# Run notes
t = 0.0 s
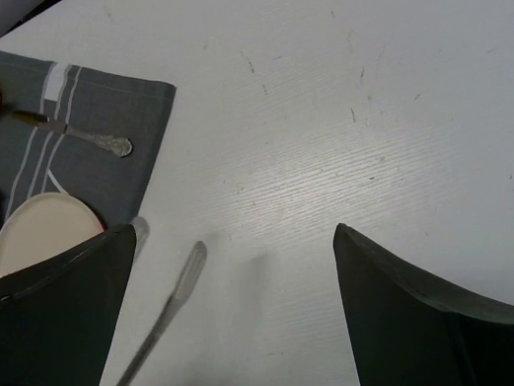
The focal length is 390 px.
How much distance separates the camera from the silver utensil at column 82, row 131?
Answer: The silver utensil at column 82, row 131 lies at roughly 517 millimetres from the camera.
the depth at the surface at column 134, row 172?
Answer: The surface at column 134, row 172 sits 481 millimetres from the camera.
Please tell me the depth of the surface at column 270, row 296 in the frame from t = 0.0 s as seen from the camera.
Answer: The distance between the lens and the surface at column 270, row 296 in the frame from t = 0.0 s is 410 millimetres.
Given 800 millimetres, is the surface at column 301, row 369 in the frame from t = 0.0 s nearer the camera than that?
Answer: yes
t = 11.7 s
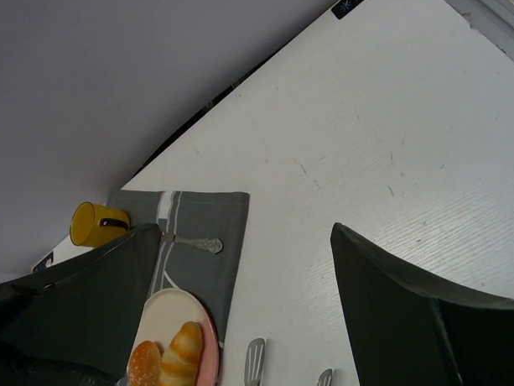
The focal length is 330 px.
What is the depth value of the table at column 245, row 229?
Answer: In camera coordinates, the table at column 245, row 229 has a depth of 523 millimetres.
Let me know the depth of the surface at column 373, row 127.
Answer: The depth of the surface at column 373, row 127 is 448 millimetres.
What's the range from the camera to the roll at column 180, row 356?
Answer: From the lens, the roll at column 180, row 356 is about 477 millimetres away.
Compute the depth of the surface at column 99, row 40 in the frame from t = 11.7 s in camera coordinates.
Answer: Along the camera's viewing axis, the surface at column 99, row 40 in the frame from t = 11.7 s is 495 millimetres out.
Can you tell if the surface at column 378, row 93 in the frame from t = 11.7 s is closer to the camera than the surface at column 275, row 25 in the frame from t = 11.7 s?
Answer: yes
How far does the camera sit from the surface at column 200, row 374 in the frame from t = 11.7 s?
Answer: The surface at column 200, row 374 in the frame from t = 11.7 s lies at roughly 489 millimetres from the camera.
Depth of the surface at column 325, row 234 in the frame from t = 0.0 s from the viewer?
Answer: Along the camera's viewing axis, the surface at column 325, row 234 in the frame from t = 0.0 s is 399 millimetres out.
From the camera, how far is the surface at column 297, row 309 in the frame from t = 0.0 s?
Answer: The depth at the surface at column 297, row 309 in the frame from t = 0.0 s is 399 millimetres.
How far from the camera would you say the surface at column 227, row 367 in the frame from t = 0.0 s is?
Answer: The distance from the camera to the surface at column 227, row 367 in the frame from t = 0.0 s is 416 millimetres.
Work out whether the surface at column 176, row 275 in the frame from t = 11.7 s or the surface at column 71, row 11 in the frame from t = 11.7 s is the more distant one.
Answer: Looking at the surface at column 176, row 275 in the frame from t = 11.7 s and the surface at column 71, row 11 in the frame from t = 11.7 s, the one further back is the surface at column 176, row 275 in the frame from t = 11.7 s.
